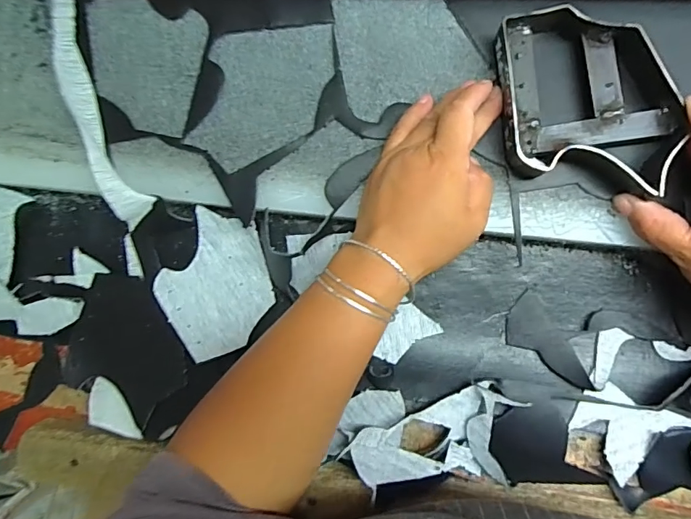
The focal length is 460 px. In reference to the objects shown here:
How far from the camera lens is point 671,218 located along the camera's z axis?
1.017 feet

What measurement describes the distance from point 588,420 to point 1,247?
0.523 meters

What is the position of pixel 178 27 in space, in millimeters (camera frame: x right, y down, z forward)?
(-137, -190, 380)

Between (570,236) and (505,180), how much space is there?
0.209 feet

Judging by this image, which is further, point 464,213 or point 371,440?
point 371,440

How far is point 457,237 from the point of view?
1.014ft

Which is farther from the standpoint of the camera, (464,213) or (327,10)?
(327,10)

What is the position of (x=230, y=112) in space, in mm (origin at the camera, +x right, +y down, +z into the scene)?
(-93, -119, 374)

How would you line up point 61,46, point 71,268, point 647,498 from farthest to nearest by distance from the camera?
point 71,268
point 61,46
point 647,498

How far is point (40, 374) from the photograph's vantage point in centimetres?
41.9

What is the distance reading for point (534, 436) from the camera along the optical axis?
35.0 cm

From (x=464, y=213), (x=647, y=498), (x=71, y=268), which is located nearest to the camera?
(x=464, y=213)

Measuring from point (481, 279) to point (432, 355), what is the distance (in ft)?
0.245

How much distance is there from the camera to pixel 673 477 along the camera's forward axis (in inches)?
13.23

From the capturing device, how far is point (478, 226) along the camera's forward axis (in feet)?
1.025

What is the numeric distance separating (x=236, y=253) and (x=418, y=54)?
22.1 cm

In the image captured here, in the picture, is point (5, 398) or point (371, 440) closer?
point (371, 440)

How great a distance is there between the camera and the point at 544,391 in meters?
0.351

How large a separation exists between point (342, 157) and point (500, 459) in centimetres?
26.0

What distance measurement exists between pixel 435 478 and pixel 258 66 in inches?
13.67

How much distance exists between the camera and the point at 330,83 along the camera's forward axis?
363 millimetres

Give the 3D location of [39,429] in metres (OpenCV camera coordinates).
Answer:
(-0.248, 0.137, 0.372)

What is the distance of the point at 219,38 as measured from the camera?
37.2 cm
